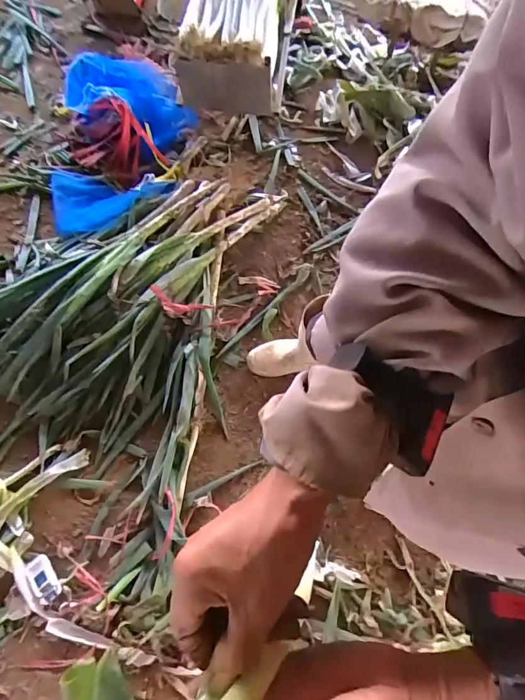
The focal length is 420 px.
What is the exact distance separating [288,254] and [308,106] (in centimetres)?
74.9

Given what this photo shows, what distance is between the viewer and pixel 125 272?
1306mm

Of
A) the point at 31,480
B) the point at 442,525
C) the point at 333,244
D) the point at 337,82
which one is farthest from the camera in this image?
the point at 337,82

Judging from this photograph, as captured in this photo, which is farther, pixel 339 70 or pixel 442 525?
pixel 339 70

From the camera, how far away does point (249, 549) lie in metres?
0.248

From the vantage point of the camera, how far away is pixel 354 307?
0.282 meters

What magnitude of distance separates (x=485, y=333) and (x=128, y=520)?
119.6 centimetres

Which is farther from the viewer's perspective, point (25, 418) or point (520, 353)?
point (25, 418)

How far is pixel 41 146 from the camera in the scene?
166.0 centimetres

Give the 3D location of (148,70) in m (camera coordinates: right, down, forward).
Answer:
(-0.427, -1.051, 1.575)

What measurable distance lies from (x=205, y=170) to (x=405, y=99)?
818mm

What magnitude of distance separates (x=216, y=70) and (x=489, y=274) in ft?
4.375

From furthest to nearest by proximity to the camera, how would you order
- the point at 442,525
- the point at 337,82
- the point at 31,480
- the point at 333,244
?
1. the point at 337,82
2. the point at 333,244
3. the point at 31,480
4. the point at 442,525

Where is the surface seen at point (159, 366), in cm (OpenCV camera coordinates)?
(-31.6, 5.1, 128.6)

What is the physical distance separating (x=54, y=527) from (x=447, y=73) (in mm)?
2120

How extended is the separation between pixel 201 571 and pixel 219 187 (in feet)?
4.341

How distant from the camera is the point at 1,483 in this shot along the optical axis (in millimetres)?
1215

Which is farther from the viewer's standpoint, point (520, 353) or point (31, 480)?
point (31, 480)

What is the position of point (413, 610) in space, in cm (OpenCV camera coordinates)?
(41.5, 71.5, 114.8)

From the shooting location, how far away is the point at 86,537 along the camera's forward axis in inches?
47.21

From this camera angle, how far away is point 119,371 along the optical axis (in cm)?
128.3

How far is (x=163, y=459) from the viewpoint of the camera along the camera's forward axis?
1210mm

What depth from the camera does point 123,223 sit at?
1.452 metres
